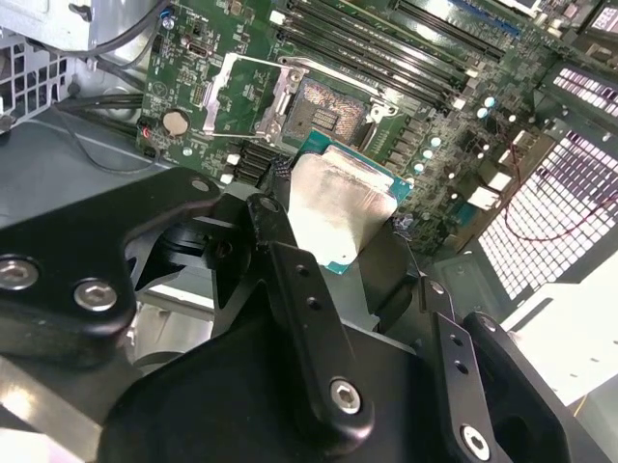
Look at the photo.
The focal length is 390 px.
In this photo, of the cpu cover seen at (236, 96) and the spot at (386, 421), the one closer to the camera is the spot at (386, 421).
